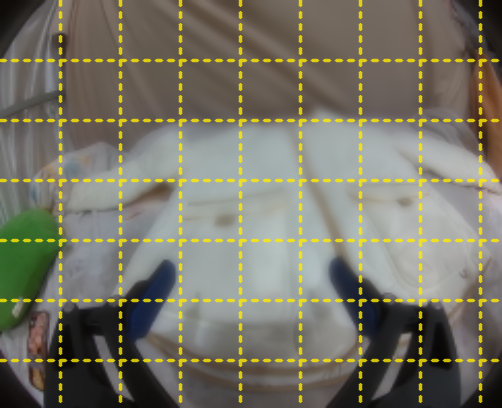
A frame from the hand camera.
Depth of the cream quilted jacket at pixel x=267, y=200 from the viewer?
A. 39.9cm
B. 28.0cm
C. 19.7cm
B. 28.0cm
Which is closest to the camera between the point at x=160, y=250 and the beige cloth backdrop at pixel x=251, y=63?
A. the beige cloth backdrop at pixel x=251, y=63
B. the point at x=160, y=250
B. the point at x=160, y=250
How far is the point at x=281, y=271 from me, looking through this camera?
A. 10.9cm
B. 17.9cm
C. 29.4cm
B. 17.9cm
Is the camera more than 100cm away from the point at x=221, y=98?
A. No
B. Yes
A. No
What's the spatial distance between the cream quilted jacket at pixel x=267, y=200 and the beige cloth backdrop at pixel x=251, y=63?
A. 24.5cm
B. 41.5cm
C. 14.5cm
B. 41.5cm
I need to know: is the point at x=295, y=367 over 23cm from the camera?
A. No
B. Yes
A. No
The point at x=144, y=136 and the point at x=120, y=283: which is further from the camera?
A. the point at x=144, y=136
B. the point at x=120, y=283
A. the point at x=144, y=136
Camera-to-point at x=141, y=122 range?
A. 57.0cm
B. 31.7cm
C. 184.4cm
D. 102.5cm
A. 57.0cm
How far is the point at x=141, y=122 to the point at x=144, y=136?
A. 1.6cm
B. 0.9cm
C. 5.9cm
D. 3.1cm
C. 5.9cm
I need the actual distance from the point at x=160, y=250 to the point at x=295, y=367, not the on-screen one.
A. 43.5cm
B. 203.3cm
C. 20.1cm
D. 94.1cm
C. 20.1cm
